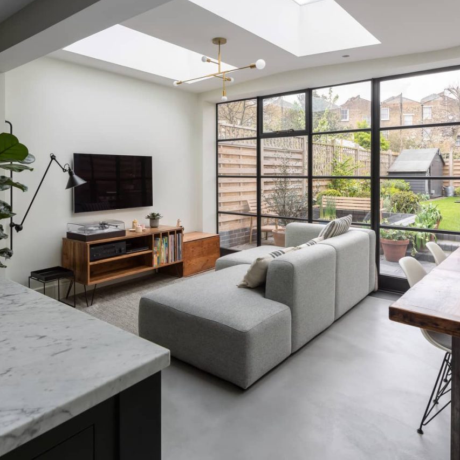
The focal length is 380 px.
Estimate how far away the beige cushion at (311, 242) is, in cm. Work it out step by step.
Edges: (296, 249), (322, 237)
Physical span ≈ 25.5 cm
Span in pixels = √((322 - 296)² + (249 - 237)²) = 29 px
Depth = focal length · physical span / span in pixels = 380 · 25.5 / 29 = 334.1 cm
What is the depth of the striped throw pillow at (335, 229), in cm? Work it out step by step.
Edges: (319, 233), (352, 222)
Physical span ≈ 33.3 cm
Span in pixels = √((352 - 319)² + (233 - 222)²) = 35 px
Depth = focal length · physical span / span in pixels = 380 · 33.3 / 35 = 361.5 cm
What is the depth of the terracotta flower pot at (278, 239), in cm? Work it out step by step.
Edges: (278, 228), (278, 246)
Physical span ≈ 24.1 cm
Span in pixels = 246 - 228 = 18 px
Depth = focal length · physical span / span in pixels = 380 · 24.1 / 18 = 508.8 cm
